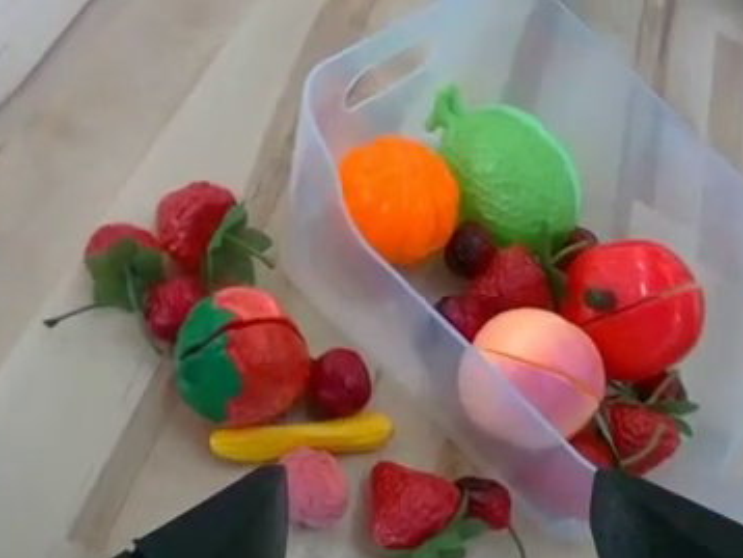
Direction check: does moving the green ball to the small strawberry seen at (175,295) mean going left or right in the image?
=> left
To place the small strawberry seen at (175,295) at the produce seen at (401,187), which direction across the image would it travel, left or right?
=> right
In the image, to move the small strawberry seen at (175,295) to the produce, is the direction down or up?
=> up
